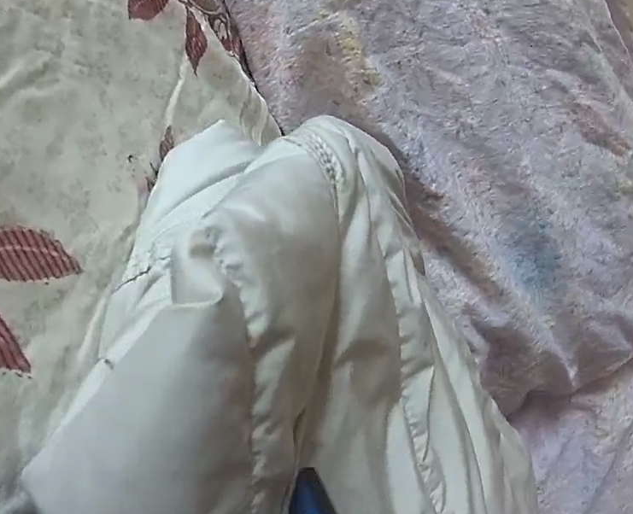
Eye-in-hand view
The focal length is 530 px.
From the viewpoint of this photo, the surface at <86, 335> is 12.6 cm away.
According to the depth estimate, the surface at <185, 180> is 16.8 cm from the camera.
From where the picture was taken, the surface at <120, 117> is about 16.6 cm away.
